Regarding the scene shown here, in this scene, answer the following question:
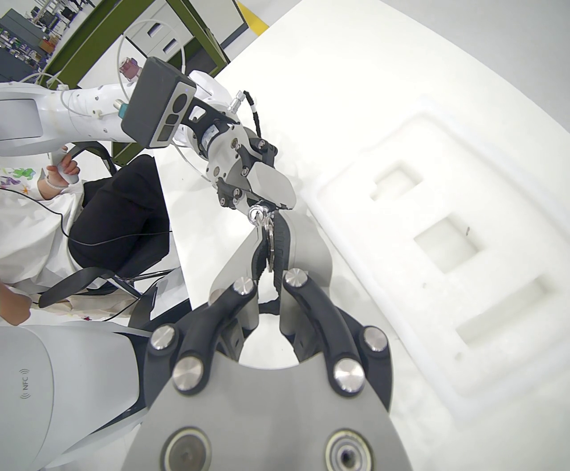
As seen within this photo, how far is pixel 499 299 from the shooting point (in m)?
0.191

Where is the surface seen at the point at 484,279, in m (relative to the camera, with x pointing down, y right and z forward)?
(0.052, 0.213, 0.200)

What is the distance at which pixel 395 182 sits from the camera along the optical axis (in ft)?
0.858

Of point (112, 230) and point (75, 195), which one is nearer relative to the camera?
point (112, 230)

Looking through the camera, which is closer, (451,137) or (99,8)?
(451,137)

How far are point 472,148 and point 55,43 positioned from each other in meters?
4.308

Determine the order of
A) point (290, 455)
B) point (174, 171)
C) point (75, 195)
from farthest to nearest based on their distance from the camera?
point (75, 195)
point (174, 171)
point (290, 455)

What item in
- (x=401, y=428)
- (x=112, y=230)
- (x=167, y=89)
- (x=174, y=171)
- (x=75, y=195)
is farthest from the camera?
(x=75, y=195)

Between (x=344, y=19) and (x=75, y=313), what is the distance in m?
1.149

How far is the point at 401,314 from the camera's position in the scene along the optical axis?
0.733 ft

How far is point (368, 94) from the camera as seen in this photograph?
33.0 centimetres

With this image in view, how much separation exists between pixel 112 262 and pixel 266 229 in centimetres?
73.2

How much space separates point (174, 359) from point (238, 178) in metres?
0.186

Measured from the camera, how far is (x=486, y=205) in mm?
214

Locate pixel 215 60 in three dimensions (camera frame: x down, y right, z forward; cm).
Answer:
(-63.9, -23.0, 78.3)

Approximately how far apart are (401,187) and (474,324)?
16.6 cm

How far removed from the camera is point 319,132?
1.172ft

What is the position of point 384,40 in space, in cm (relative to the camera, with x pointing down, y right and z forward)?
(-32.1, 18.8, 33.8)

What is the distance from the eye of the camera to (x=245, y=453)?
4.6 centimetres

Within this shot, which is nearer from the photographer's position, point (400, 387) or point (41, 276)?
point (400, 387)

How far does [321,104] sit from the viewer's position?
0.367 metres

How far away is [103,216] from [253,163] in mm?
572

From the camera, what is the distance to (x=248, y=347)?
33.5cm
